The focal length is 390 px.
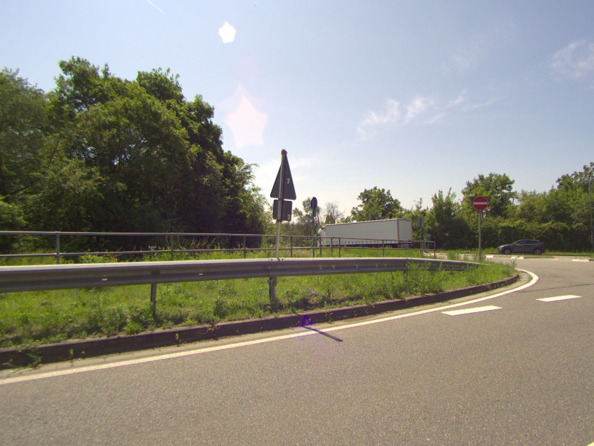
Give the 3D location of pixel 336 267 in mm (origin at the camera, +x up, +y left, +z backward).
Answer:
(-806, -739, -7427)

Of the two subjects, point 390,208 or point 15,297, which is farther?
point 390,208

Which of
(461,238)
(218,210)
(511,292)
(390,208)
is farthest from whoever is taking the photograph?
(390,208)

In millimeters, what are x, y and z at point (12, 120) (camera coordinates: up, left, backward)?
(5195, 15064, -20419)

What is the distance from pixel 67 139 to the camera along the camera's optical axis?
20.4 metres

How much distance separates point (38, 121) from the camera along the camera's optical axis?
65.2 feet

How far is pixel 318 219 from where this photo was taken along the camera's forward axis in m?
77.9

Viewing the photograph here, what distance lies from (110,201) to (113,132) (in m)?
6.25

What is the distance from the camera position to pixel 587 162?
49085 millimetres

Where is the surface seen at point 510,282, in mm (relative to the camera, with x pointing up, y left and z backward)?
(-1568, -5804, -10631)

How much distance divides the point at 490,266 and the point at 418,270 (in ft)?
14.4

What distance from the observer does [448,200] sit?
48.5m

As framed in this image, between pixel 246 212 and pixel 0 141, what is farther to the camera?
pixel 246 212

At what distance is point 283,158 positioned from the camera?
6447 mm

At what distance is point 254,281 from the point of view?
7.82 m

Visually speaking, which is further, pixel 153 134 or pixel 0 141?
pixel 153 134

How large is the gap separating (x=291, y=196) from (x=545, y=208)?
48.7m

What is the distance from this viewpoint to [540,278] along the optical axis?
11613mm

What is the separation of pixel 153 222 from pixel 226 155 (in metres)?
13.1

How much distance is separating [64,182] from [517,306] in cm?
1661

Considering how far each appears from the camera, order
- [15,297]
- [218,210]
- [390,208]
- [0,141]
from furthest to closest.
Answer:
1. [390,208]
2. [218,210]
3. [0,141]
4. [15,297]

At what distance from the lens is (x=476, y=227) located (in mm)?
46552

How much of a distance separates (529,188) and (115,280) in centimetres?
5677
